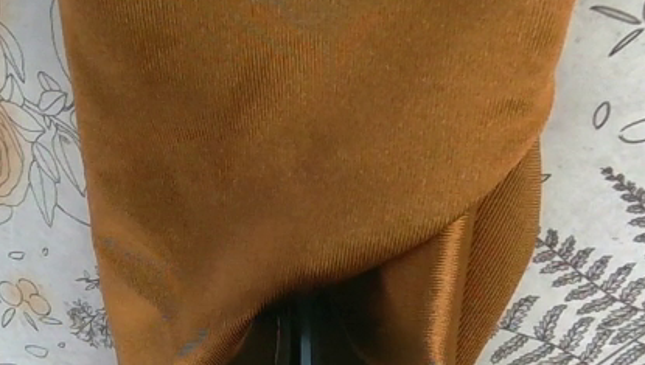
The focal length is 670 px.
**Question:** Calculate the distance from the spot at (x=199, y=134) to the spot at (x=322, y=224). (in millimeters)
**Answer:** 28 millimetres

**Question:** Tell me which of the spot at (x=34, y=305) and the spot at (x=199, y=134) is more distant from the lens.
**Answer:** The spot at (x=34, y=305)

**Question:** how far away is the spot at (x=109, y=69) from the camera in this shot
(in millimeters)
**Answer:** 121 millimetres

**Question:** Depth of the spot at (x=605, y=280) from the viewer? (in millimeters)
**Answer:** 133 millimetres

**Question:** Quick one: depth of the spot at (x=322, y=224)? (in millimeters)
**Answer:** 116 millimetres

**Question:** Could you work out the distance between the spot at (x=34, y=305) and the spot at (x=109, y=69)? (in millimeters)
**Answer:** 103 millimetres

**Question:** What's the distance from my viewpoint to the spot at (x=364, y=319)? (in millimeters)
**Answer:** 128 millimetres

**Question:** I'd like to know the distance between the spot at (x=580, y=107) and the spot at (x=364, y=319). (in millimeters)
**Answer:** 55 millimetres

